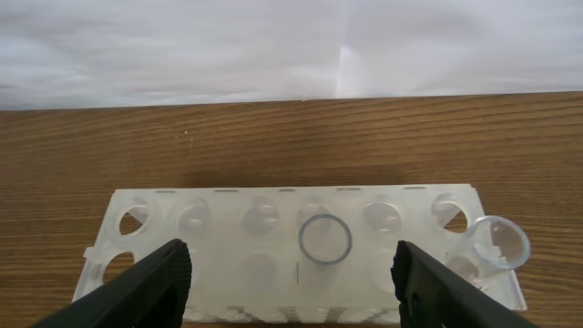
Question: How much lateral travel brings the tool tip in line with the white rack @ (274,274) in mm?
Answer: left 9

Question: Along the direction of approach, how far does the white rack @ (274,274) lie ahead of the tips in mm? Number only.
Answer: 15

